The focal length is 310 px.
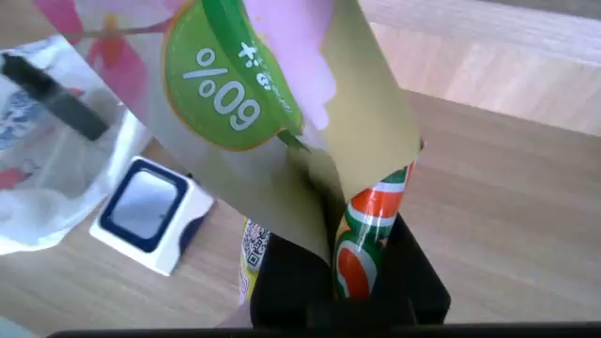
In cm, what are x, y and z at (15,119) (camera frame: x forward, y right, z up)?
(42.4, -39.1, 6.3)

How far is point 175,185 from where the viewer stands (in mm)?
354

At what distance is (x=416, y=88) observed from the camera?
44.8cm

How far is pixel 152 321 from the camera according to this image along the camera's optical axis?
1.106 feet

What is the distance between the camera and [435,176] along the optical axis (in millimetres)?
414

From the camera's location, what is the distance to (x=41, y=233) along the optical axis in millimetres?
338

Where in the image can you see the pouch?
(282,122)

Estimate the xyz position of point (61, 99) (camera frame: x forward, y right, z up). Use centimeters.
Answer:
(38.4, -29.7, 8.4)

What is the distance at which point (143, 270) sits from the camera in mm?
364

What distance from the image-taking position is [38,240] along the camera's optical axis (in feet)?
1.105

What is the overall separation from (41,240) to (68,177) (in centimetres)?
8.4

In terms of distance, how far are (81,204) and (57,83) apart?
0.522ft

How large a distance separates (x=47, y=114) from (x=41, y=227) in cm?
18.9

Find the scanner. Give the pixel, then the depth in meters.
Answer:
[150, 211], 0.348 meters

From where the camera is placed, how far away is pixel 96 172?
15.52 inches

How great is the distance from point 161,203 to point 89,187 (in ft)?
0.355
